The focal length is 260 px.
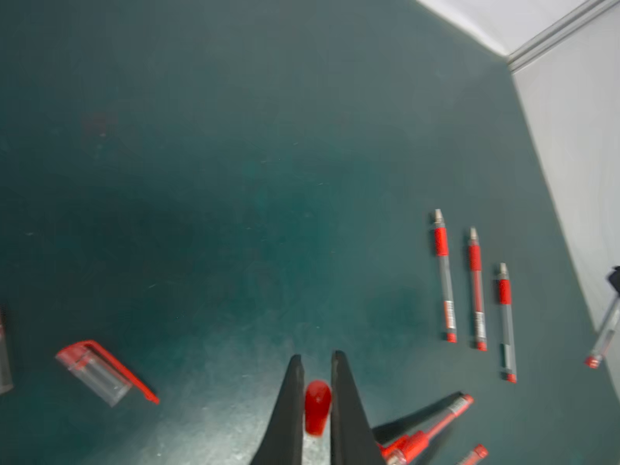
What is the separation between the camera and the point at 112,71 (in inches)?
6.57

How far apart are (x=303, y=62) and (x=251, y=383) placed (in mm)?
264

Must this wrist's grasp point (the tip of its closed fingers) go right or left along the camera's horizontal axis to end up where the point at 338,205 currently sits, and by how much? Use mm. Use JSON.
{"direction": "right", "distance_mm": 25}

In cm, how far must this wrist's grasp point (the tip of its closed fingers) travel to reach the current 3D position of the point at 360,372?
13.4

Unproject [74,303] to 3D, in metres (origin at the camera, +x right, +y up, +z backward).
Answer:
(-0.121, -0.034, -0.136)

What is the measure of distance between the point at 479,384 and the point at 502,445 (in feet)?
0.202

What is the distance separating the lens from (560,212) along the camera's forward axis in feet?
1.788

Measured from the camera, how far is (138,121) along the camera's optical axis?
16.8cm

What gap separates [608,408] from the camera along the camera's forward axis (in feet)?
1.385

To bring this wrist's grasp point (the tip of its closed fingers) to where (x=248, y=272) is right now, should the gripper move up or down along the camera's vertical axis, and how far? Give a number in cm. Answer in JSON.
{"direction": "up", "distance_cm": 2.2}

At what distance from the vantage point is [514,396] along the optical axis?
1.003ft

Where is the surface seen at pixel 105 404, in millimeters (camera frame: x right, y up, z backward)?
(-103, -81, -134)

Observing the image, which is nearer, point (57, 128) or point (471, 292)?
point (57, 128)

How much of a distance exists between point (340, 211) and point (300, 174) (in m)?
0.048

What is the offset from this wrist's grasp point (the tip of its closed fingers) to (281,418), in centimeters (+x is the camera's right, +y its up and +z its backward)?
(-0.9, 0.3, 2.9)

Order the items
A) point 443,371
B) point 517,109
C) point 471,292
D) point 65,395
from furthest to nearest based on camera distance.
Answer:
1. point 517,109
2. point 471,292
3. point 443,371
4. point 65,395

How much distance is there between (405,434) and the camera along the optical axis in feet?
0.722

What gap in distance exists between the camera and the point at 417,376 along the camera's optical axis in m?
0.240

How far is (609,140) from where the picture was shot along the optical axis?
0.483m

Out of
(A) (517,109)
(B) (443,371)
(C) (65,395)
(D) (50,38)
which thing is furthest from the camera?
(A) (517,109)

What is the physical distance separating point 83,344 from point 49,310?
0.88 inches

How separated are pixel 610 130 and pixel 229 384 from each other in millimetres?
747

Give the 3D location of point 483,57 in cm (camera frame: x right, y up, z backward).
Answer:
(34.2, 32.3, -49.9)

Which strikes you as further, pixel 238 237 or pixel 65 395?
pixel 238 237

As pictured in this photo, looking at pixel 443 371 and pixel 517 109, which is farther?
pixel 517 109

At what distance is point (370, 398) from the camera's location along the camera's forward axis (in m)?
0.211

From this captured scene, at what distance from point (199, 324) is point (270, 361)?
0.174ft
